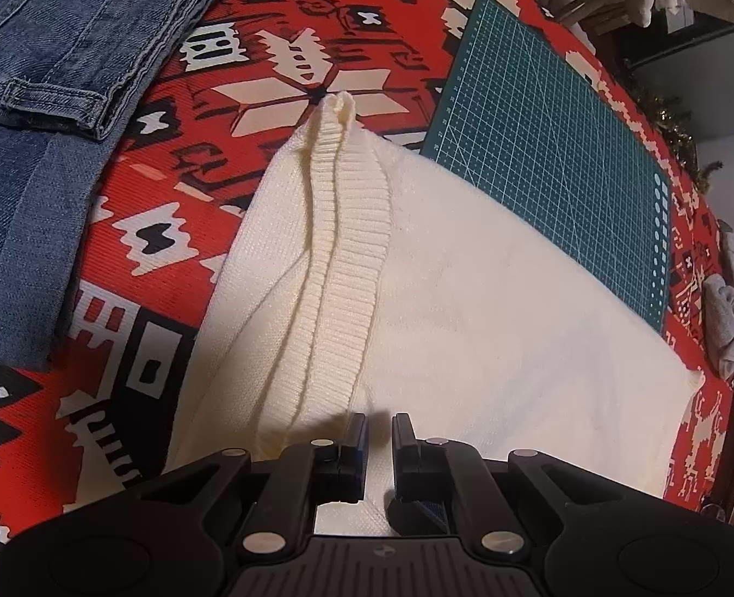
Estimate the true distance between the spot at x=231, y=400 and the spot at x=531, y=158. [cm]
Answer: 22.9 cm
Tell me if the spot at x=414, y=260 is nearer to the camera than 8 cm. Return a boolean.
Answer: false
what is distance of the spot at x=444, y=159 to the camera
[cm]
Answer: 21.1 cm
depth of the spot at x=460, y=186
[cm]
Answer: 19.8 cm
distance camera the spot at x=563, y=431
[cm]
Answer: 22.2 cm
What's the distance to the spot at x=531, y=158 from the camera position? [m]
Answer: 0.242 m
